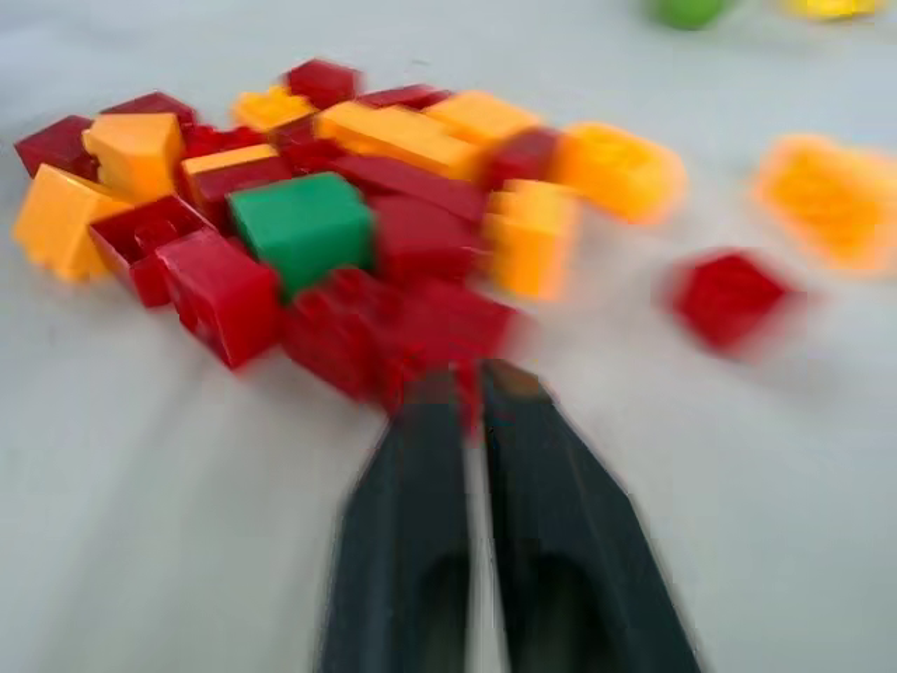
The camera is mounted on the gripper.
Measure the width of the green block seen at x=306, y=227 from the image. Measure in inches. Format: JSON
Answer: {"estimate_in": 1.5}
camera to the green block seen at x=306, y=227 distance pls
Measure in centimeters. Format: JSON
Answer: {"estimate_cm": 16.7}
